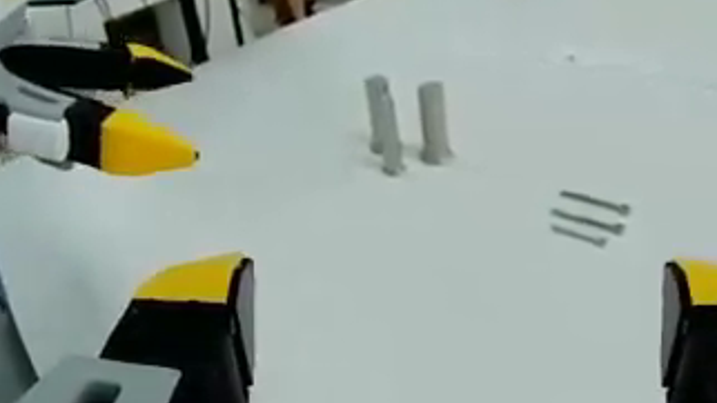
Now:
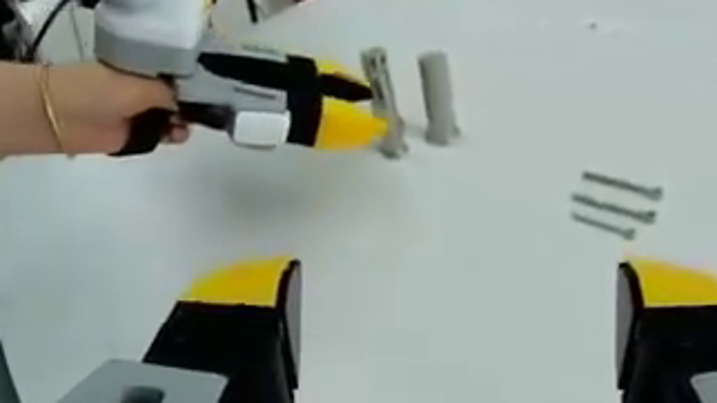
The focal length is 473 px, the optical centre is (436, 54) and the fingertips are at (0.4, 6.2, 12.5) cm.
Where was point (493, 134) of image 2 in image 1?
[483, 155]
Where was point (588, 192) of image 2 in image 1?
[565, 208]
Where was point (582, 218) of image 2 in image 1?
[560, 229]
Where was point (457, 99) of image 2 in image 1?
[450, 123]
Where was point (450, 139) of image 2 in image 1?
[443, 159]
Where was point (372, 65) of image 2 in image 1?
[376, 93]
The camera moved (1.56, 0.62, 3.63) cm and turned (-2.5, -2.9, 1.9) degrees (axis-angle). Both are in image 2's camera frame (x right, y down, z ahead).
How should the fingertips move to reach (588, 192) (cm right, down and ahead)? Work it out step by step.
Match in image 1: (565, 208)
Lens distortion: small
Without the rotation = (565, 208) rotated by (2.5, 2.9, -1.9) degrees = (594, 183)
Parallax in y = 183 − 192 = -9 px, too small to triangulate
Depth ≈ 26.2 cm
Right of the camera ≈ 9.1 cm
Down from the camera ≈ 8.2 cm
From the fingertips = (right, down, depth) − fingertips = (9.1, 8.2, 26.2) − (0.4, 6.2, 12.5) = (8.7, 2.0, 13.7) cm
Would closing now pinch that exact spot? no
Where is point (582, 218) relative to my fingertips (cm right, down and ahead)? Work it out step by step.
Match in image 1: (560, 229)
Lens distortion: too large to triangulate
Depth ≈ 24.3 cm
Right of the camera ≈ 8.1 cm
Down from the camera ≈ 9.1 cm
From the fingertips = (right, down, depth) − fingertips = (8.1, 9.1, 24.3) − (0.4, 6.2, 12.5) = (7.7, 2.9, 11.8) cm
Would closing now pinch that exact spot? no
